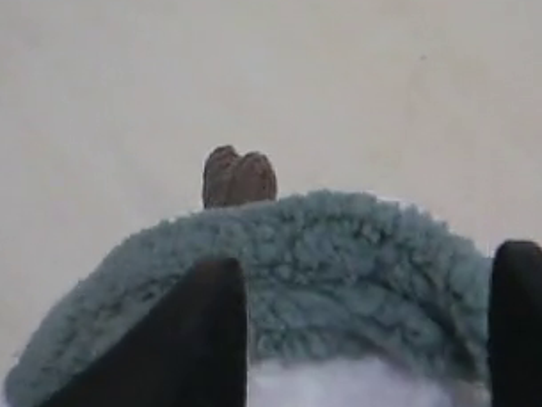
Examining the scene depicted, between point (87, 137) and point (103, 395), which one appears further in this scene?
point (87, 137)

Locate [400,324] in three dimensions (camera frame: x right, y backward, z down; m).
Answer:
(0.026, -0.178, 0.024)

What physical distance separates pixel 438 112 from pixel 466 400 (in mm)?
264

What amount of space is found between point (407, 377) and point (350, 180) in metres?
0.232

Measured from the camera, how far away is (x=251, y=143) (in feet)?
1.377

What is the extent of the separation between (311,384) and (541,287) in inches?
3.50

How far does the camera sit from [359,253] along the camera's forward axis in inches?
7.05

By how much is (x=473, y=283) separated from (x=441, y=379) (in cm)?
2.3

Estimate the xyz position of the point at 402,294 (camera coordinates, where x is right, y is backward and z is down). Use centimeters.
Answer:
(2.6, -17.7, 1.8)

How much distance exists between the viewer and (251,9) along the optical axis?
0.462m

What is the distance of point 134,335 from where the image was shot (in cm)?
9.7

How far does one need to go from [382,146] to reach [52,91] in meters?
0.167

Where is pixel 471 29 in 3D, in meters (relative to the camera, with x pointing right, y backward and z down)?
(0.105, -0.446, -0.091)

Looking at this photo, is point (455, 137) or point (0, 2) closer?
point (455, 137)

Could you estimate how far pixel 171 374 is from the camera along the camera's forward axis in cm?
8.7

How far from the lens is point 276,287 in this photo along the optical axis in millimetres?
184

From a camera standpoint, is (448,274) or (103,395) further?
(448,274)

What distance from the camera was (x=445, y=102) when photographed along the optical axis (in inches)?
16.72

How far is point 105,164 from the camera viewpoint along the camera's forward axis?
16.52 inches

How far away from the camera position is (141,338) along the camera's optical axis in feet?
0.312

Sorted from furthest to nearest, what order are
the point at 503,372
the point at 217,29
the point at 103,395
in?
the point at 217,29 → the point at 503,372 → the point at 103,395

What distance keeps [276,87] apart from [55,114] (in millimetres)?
108

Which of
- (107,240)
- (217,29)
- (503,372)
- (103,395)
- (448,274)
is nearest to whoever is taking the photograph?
(103,395)
